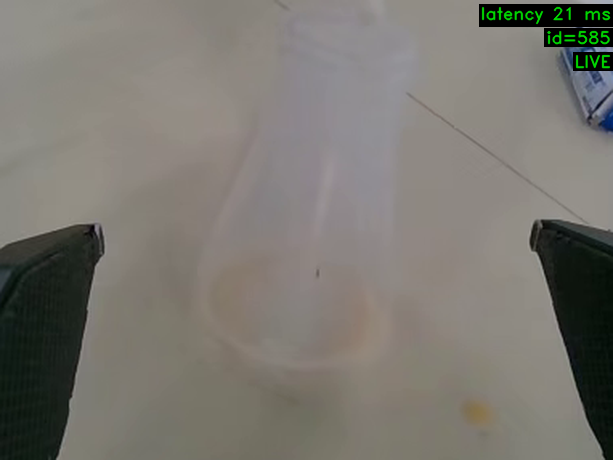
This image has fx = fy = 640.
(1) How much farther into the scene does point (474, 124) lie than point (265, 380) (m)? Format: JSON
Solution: {"result_m": 0.206}
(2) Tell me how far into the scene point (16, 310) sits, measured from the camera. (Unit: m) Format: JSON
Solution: {"result_m": 0.070}
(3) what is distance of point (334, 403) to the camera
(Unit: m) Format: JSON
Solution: {"result_m": 0.251}
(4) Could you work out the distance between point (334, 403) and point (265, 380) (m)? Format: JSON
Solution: {"result_m": 0.029}
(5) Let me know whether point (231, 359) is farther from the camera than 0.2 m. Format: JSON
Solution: {"result": true}
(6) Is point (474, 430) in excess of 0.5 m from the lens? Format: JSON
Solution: {"result": false}
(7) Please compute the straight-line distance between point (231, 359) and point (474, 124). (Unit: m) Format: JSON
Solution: {"result_m": 0.283}
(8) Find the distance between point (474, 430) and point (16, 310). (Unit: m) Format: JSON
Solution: {"result_m": 0.211}
